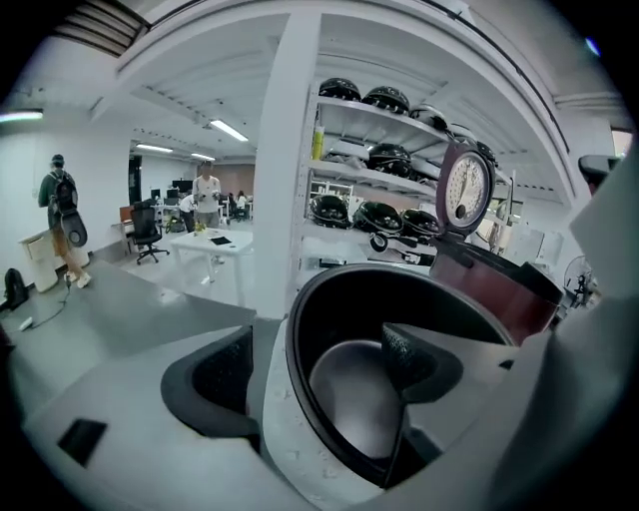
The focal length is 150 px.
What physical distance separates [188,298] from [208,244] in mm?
542

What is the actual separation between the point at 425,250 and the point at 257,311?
141.3cm

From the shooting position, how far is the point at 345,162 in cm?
81.5

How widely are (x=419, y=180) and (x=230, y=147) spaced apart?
6460mm

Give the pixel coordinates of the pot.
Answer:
(349, 399)

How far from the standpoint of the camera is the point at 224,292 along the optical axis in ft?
6.456

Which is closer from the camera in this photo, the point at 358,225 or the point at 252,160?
the point at 358,225

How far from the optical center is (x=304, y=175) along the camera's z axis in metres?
0.845

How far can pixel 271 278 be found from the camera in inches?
39.73

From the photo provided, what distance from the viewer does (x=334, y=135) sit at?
121.6 cm

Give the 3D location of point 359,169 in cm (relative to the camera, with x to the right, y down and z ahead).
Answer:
(24.5, -51.6, 82.3)

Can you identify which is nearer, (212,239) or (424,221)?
(424,221)

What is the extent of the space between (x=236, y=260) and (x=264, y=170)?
77.4 centimetres

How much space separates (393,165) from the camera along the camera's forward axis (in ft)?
2.631

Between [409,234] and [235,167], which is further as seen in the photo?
[235,167]

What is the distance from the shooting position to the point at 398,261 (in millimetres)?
1813

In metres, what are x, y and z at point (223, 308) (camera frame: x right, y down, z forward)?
(-0.811, 0.458, 1.117)

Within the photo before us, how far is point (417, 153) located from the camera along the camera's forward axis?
1.179 metres
